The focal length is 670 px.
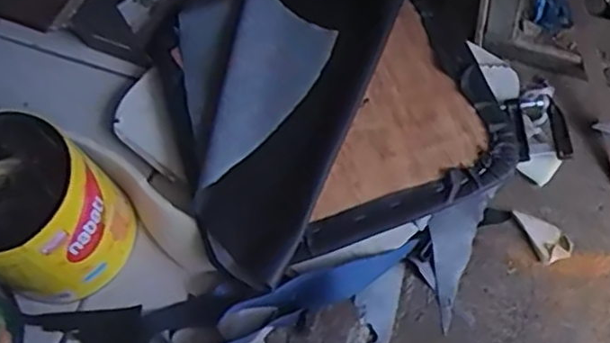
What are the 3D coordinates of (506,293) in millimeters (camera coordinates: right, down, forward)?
(214, 129, 694)

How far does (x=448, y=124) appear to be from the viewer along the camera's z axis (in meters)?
0.705

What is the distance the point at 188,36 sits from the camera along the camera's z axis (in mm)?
784

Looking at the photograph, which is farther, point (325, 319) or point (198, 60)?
point (198, 60)

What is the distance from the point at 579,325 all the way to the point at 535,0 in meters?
0.390

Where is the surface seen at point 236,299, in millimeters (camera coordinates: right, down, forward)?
(-68, 128, 685)

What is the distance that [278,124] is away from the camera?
73.6 cm

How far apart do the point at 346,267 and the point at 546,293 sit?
0.214 metres

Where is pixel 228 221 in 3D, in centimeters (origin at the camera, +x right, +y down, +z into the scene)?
(-7.5, 5.0, 68.8)

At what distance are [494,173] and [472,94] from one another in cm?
9.3

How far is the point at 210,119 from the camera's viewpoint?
0.762 metres

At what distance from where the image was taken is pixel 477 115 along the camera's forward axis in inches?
27.78

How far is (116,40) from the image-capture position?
764 millimetres

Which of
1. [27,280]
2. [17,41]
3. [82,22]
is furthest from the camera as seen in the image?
[17,41]

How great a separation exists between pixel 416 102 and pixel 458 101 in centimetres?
4.6

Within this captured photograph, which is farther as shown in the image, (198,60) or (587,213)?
(198,60)

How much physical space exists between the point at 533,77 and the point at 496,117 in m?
0.129

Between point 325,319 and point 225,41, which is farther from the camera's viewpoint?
point 225,41

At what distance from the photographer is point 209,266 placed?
71.3cm

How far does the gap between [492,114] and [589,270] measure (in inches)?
7.70

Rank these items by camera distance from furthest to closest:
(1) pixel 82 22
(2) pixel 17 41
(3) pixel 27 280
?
(2) pixel 17 41 > (1) pixel 82 22 > (3) pixel 27 280

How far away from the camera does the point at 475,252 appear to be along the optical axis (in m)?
0.717

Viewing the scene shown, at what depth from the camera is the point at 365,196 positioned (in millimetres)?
694
